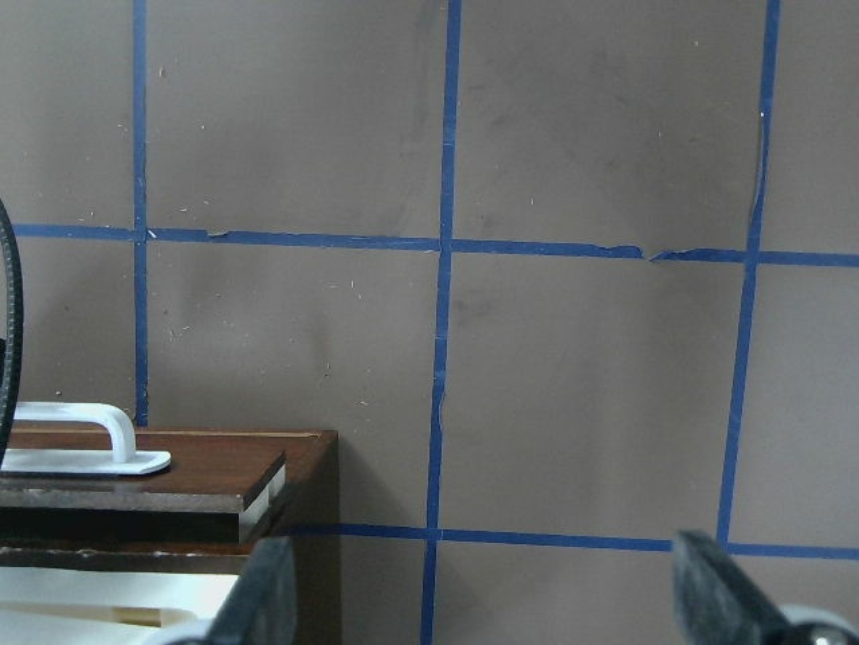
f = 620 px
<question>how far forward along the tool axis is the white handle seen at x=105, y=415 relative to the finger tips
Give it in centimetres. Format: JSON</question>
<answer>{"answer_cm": 21}</answer>
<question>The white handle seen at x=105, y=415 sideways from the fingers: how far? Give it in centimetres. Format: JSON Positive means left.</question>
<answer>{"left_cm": 21}</answer>
